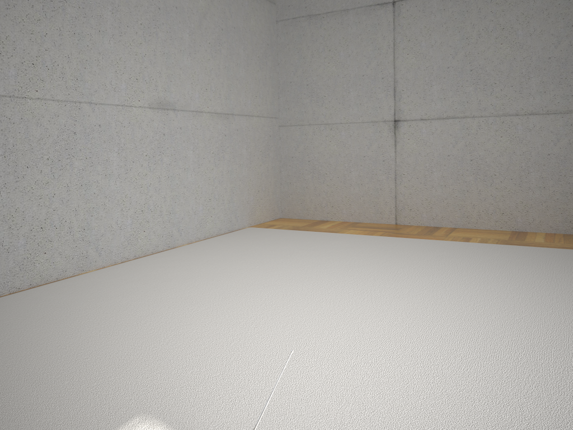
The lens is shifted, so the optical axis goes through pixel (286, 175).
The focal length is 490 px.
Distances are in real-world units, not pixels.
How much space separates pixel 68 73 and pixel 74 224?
1.02 metres

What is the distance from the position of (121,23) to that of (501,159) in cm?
357

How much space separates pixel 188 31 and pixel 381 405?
3.65 meters

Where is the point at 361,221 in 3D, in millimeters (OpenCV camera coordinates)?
(824, 510, 5414)

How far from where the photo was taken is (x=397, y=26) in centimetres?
509

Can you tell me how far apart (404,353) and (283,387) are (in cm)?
56

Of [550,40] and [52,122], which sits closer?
[52,122]

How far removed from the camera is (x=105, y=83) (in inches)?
142

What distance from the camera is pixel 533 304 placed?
256 cm

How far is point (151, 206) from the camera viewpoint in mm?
4030

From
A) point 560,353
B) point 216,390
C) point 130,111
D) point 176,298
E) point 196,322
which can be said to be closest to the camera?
point 216,390

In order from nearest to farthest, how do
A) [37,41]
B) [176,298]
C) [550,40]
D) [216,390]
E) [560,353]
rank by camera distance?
[216,390] < [560,353] < [176,298] < [37,41] < [550,40]

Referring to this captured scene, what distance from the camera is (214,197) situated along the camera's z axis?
4.76 m

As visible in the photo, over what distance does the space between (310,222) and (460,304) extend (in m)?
2.98

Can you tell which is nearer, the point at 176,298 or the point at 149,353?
the point at 149,353

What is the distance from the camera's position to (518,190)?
4.65 metres

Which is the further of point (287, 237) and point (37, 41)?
point (287, 237)

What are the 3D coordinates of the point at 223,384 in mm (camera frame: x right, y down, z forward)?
(-226, 750, 1777)

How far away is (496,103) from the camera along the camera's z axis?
4.69 m

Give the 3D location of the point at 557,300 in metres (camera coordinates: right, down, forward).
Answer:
(1.44, 0.66, 2.62)

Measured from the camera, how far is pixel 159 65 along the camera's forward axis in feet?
13.4

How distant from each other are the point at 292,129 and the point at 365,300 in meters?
3.30

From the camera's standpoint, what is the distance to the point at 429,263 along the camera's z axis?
348cm
